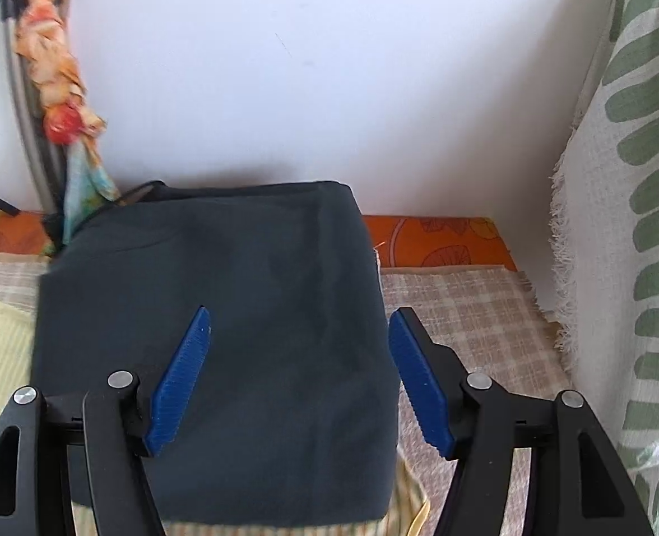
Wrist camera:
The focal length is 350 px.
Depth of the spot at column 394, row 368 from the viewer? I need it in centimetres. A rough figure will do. 20cm.
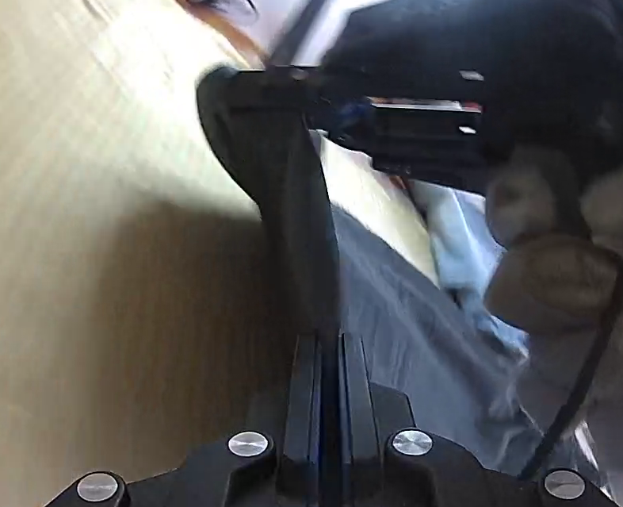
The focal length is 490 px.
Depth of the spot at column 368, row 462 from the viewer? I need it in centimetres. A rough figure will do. 8cm.
